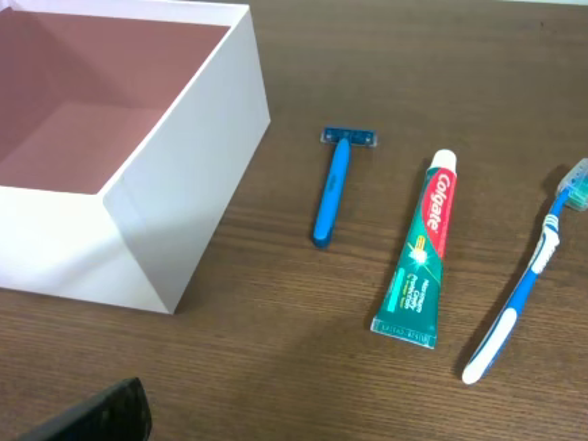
Q: To push the toothpaste tube off the farther of the photo's left and right edges, which side of it do I poke, right or left?
Options: left | right
A: right
Q: The toothpaste tube should sit in the middle of the final image. Adding canvas is not allowed, only trimming: which side, right or left?
Options: left | right
A: left
